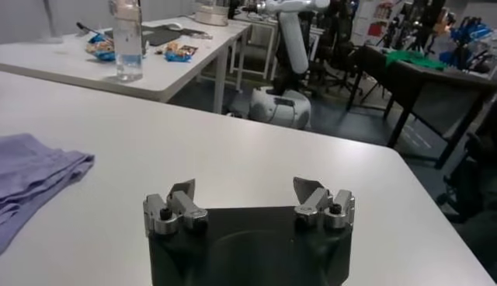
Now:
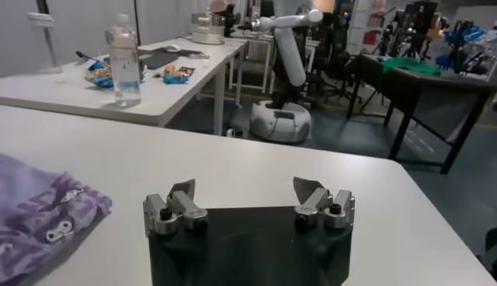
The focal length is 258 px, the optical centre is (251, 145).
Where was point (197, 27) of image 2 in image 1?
[201, 6]
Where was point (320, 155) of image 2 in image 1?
[319, 139]
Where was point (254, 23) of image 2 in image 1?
[259, 5]
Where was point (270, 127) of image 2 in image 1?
[270, 113]
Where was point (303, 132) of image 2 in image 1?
[302, 120]
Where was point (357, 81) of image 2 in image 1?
[359, 72]
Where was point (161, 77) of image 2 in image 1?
[163, 54]
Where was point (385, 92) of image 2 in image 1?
[386, 85]
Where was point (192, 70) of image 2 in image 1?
[195, 49]
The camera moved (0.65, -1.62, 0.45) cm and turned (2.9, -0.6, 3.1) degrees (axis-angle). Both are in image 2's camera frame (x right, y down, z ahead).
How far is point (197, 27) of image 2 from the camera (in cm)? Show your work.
Match in image 1: (201, 6)
Lens distortion: small
Without the rotation = (201, 6) rotated by (-2.9, 0.6, -3.1) degrees = (198, 25)
Disparity in y = 25 - 27 = -2 px, too small to triangulate
Depth ≈ 205.7 cm
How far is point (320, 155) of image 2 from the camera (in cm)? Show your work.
Match in image 1: (319, 139)
Lens distortion: small
Without the rotation = (319, 139) rotated by (-2.9, 0.6, -3.1) degrees = (322, 148)
Disparity in y = 148 - 155 = -7 px, too small to triangulate
Depth ≈ 57.5 cm
